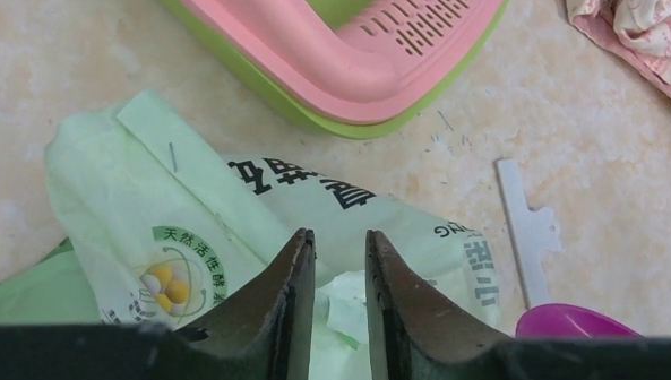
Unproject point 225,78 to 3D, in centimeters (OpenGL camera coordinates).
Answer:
(-8.9, 9.0, -39.3)

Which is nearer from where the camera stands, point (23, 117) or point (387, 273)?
point (387, 273)

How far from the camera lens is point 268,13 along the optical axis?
0.966 ft

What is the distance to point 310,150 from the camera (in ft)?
1.348

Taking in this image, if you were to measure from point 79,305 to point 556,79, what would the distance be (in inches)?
20.09

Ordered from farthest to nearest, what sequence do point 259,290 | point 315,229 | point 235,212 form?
point 315,229 > point 235,212 > point 259,290

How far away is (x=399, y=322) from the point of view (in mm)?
84

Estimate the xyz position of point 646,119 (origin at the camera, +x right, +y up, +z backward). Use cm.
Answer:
(38.3, 8.7, -59.2)

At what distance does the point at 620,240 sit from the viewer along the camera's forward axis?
535mm

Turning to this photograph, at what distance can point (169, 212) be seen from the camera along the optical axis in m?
0.188

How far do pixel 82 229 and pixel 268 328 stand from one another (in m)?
0.158

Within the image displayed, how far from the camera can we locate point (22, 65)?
0.337 meters

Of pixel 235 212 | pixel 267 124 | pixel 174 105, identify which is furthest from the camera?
pixel 267 124

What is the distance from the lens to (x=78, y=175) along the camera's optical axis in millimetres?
182

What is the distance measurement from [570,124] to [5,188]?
53.2 cm

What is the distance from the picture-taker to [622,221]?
542mm

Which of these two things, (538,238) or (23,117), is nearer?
(23,117)

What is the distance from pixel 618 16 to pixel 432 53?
0.338 metres

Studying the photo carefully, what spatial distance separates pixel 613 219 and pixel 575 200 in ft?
0.191

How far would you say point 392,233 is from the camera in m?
0.224

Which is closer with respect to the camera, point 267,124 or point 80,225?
point 80,225

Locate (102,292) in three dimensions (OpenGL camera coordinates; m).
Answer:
(-0.112, -0.049, -0.235)

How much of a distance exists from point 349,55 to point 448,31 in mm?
95
